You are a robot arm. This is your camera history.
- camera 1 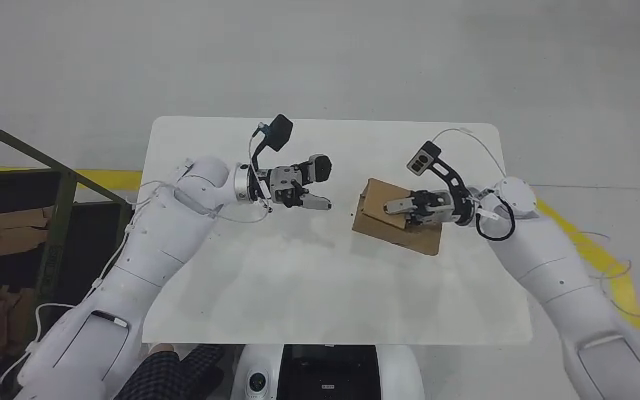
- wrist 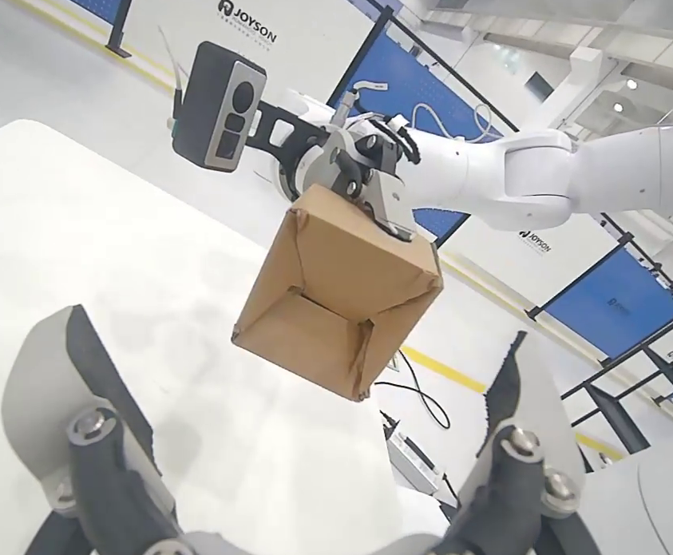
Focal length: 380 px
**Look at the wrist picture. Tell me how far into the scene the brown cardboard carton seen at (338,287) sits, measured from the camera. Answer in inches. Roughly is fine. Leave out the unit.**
7

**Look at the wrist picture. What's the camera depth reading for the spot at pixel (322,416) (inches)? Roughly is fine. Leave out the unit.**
18

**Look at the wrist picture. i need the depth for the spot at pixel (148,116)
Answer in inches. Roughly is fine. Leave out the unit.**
86

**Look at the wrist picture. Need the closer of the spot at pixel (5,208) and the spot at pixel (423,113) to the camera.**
spot at pixel (5,208)

